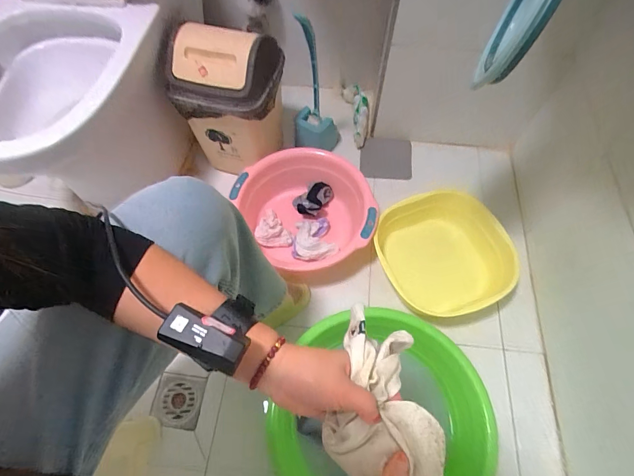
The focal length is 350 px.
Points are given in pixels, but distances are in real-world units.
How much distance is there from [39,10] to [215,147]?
1.480 ft

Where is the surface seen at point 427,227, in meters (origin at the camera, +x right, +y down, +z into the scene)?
(0.279, -0.026, 0.889)

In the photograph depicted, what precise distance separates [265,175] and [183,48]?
0.330m

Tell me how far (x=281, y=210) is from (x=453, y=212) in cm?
44.8

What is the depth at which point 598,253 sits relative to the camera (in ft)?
2.523

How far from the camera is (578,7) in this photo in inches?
28.79

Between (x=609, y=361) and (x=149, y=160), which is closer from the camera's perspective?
(x=609, y=361)

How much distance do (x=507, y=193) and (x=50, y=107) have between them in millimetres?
1223

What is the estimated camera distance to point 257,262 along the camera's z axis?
563mm

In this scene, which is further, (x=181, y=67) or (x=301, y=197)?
(x=301, y=197)

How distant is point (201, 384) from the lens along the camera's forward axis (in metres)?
0.759

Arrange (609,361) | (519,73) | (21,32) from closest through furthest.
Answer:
(609,361), (21,32), (519,73)

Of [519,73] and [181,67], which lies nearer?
[181,67]

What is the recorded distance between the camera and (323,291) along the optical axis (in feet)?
2.821

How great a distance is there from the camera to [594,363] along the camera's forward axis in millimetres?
709

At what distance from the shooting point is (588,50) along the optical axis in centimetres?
80.9

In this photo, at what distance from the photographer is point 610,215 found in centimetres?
76.1

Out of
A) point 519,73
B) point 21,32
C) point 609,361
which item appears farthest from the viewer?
point 519,73

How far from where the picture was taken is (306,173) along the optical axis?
933 millimetres

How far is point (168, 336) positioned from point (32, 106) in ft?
2.974

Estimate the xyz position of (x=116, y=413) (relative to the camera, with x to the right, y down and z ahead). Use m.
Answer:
(-0.226, 0.198, 0.392)

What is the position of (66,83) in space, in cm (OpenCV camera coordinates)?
(-58.7, -36.0, 82.0)

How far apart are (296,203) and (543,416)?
0.733m
